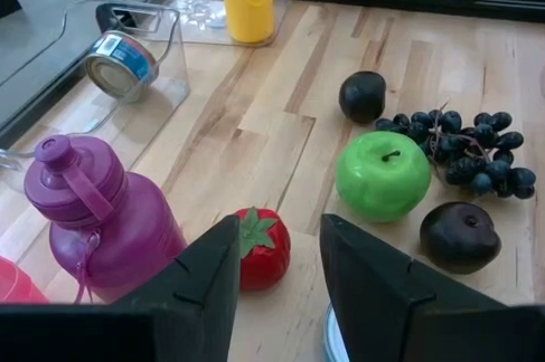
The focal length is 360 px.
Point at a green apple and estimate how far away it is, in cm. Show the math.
Location: (384, 167)
Endpoints: (349, 207), (414, 142)
Size in pixels = √((414 − 349)² + (207 − 142)²) = 92 px
Physical size ≈ 7.8 cm
Distance = focal length × physical size / size in pixels = 360 × 7.8 / 92 = 30.5 cm
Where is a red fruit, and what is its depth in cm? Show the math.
Location: (264, 238)
Endpoints: (261, 209), (266, 287)
Size in pixels = √((266 − 261)² + (287 − 209)²) = 78 px
Physical size ≈ 6.1 cm
Distance = focal length × physical size / size in pixels = 360 × 6.1 / 78 = 28.2 cm
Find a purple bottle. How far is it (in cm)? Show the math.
Location: (118, 240)
Endpoints: (49, 235), (153, 184)
Size in pixels = √((153 − 49)² + (235 − 184)²) = 116 px
Physical size ≈ 6.6 cm
Distance = focal length × physical size / size in pixels = 360 × 6.6 / 116 = 20.5 cm
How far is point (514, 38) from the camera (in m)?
0.50
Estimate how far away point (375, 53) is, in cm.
51.1
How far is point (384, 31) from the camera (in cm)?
54.3
